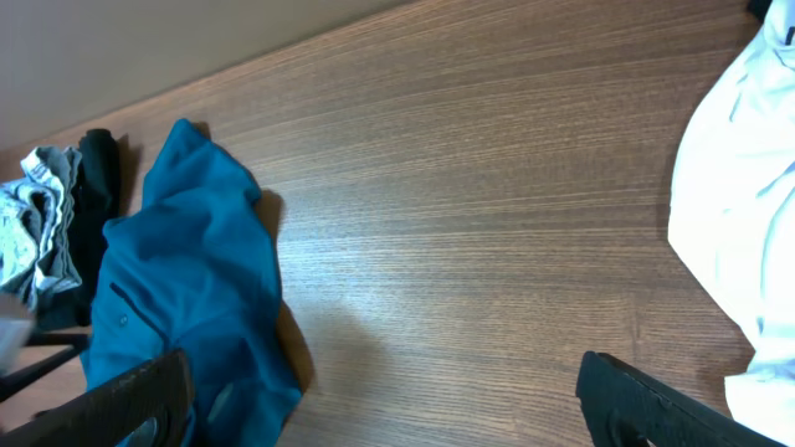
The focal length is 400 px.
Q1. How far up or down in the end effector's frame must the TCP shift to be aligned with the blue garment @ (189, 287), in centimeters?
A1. It's 15.9 cm down.

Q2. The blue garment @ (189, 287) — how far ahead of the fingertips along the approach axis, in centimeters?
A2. Estimated 27.1 cm.

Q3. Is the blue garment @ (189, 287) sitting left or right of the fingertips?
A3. Left for the blue garment @ (189, 287).

